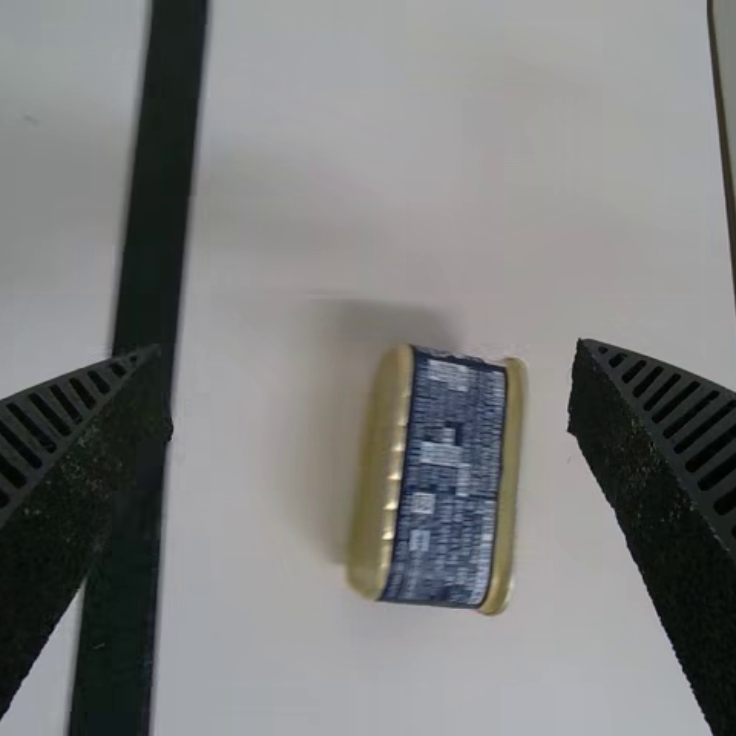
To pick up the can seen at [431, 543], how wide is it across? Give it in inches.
I'd say 2.5 in.

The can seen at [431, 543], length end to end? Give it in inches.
It measures roughly 3.6 in.

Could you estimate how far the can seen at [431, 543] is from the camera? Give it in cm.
Looks like 21.4 cm.

